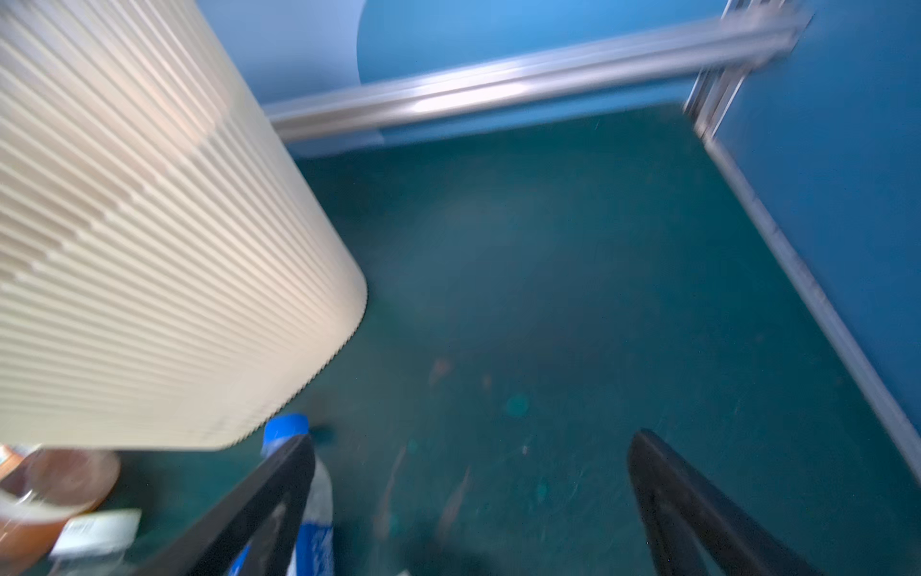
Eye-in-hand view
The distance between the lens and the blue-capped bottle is 0.190 m.
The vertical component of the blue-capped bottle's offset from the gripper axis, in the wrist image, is 0.143 m down.
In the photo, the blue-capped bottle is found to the left of the gripper.
